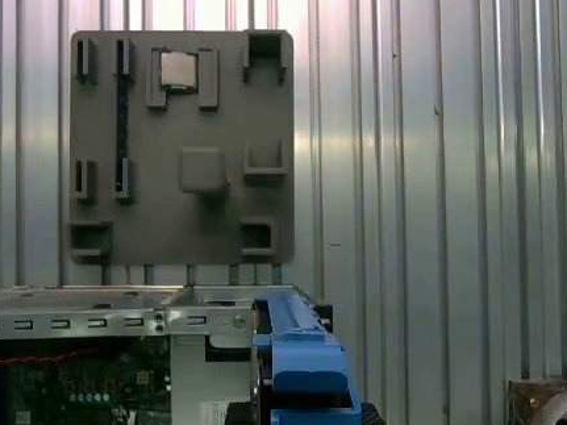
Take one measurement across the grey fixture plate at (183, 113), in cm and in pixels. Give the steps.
Real size ≈ 21.7 cm
Edge pixels: (180, 32), (180, 263)
Size in pixels = 263 - 32 = 231 px
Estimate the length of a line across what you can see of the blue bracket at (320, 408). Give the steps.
Real size ≈ 2.1 cm
Edge pixels: (271, 413), (359, 405)
Size in pixels = √((359 - 271)² + (413 - 405)²) = 88 px
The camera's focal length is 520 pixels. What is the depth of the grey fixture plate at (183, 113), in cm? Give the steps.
Distance from the camera = focal length × real size / size in pixels = 520 × 21.7 / 231 = 48.8 cm
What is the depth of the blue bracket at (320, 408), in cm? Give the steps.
Distance from the camera = focal length × real size / size in pixels = 520 × 2.1 / 88 = 12.4 cm
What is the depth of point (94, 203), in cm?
48.0
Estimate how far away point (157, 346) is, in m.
0.468
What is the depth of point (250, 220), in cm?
45.0
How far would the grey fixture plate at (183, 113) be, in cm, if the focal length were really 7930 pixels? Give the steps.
Distance from the camera = focal length × real size / size in pixels = 7930 × 21.7 / 231 = 744.9 cm
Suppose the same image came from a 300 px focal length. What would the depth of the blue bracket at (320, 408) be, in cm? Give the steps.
Distance from the camera = focal length × real size / size in pixels = 300 × 2.1 / 88 = 7.2 cm
